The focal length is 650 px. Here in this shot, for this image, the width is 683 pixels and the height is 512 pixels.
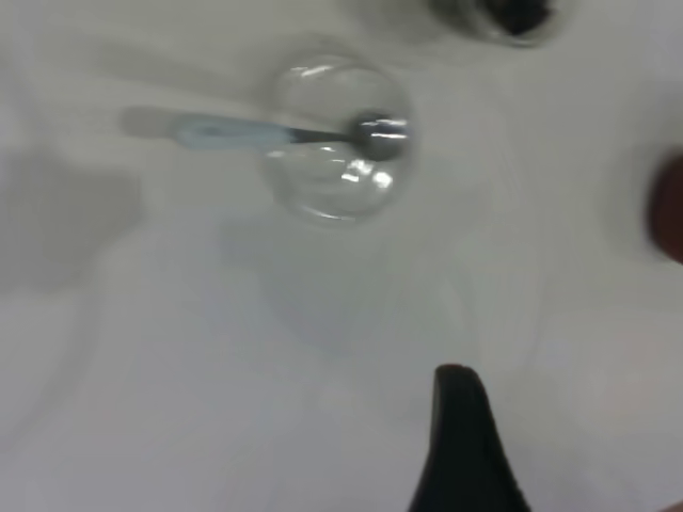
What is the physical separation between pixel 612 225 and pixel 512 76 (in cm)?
15.1

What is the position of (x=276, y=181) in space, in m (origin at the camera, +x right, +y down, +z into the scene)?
(-0.037, -0.042, 0.333)

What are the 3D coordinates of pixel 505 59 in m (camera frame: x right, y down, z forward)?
(0.097, -0.127, 0.407)

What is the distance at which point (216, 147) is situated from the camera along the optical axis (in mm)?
313

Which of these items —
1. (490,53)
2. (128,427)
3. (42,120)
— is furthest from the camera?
(490,53)

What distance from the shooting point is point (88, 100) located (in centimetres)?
27.9

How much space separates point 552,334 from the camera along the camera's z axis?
0.471 m

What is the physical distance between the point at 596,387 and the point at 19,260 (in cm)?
41.5

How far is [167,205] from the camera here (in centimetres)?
30.4

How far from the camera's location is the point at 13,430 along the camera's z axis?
0.281m

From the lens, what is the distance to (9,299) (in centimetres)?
27.3

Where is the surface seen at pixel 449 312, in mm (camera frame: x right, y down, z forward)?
(64, 31, 413)

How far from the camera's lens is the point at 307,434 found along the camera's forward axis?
1.202ft

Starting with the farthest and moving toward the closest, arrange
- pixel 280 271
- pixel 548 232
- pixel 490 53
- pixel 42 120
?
pixel 548 232 → pixel 490 53 → pixel 280 271 → pixel 42 120

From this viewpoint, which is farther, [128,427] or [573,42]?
[573,42]

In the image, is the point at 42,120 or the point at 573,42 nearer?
the point at 42,120

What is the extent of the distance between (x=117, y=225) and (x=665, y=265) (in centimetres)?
43.4

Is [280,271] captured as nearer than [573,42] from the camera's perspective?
Yes

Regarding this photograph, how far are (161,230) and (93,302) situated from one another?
4.4 cm

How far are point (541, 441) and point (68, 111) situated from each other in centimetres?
38.4

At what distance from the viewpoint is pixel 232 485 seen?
1.130ft

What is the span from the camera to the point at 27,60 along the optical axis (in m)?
0.264

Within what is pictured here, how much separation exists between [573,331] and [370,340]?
0.603 feet
